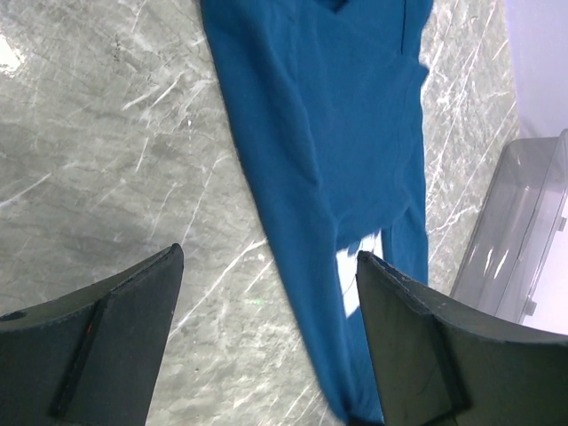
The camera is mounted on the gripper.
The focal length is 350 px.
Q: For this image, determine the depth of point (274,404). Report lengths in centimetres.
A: 34.6 cm
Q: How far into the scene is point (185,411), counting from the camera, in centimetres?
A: 26.6 cm
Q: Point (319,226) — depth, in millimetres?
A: 294 mm
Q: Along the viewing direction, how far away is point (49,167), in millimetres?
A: 166 mm
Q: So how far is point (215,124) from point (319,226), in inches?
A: 4.8 in
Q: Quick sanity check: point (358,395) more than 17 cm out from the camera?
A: Yes
